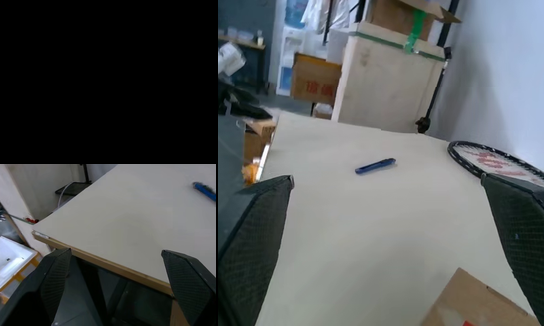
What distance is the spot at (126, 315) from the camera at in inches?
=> 32.0 inches
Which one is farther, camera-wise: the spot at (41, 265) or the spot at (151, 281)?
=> the spot at (151, 281)
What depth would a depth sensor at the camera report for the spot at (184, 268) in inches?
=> 2.9 inches
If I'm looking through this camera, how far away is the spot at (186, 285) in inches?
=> 2.8 inches
